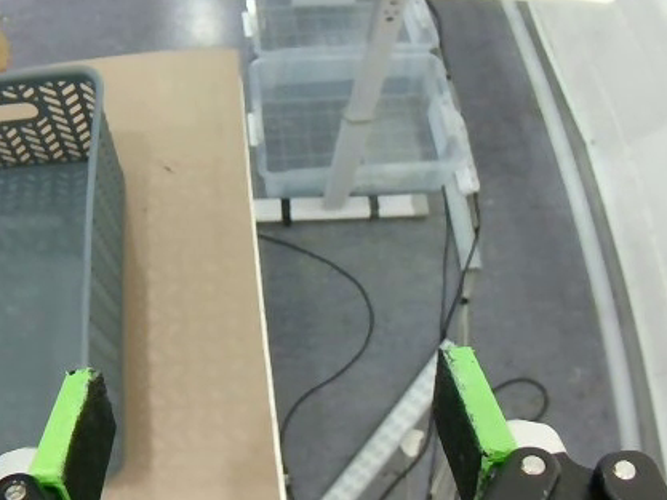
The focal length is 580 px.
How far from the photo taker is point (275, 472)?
0.419 metres

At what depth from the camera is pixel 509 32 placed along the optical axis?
181.1 centimetres

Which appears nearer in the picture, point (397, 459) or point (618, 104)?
point (397, 459)

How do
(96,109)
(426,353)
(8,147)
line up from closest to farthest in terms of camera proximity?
(96,109), (8,147), (426,353)

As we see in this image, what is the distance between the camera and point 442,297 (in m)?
1.428

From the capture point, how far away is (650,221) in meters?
1.306

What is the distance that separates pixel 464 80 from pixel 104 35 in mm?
1122

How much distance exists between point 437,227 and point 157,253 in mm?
1106

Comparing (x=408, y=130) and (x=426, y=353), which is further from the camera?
(x=408, y=130)

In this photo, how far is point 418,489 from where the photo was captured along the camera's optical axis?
125.5 centimetres

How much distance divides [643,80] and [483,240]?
1.950 feet

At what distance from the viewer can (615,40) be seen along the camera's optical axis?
136.0 centimetres

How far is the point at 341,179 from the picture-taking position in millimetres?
1302

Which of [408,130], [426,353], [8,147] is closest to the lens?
[8,147]

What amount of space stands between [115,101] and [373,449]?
3.289ft

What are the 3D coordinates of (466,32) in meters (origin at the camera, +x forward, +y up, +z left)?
(1.782, 0.707, -0.442)

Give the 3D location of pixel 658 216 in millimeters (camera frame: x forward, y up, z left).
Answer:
(1279, 75, -801)

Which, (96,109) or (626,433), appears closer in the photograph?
(96,109)

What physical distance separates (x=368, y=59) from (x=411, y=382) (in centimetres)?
76.5

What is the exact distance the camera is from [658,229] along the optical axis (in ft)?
4.206

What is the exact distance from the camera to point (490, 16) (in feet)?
6.007

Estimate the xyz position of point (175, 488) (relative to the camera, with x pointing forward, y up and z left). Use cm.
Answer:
(40.7, -18.3, 11.8)

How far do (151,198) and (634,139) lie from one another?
1283mm
